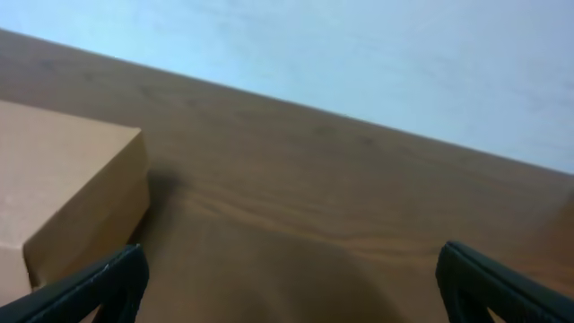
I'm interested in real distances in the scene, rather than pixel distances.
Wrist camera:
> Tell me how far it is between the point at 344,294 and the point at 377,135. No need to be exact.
Approx. 36 centimeters.
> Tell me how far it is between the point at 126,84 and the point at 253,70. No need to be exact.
Approx. 23 centimeters.
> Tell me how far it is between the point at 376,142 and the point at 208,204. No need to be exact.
Approx. 34 centimeters.
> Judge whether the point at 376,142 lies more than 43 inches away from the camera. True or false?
False.
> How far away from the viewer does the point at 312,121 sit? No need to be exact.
Approx. 56 centimeters.
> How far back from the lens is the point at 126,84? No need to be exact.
Approx. 53 centimeters.
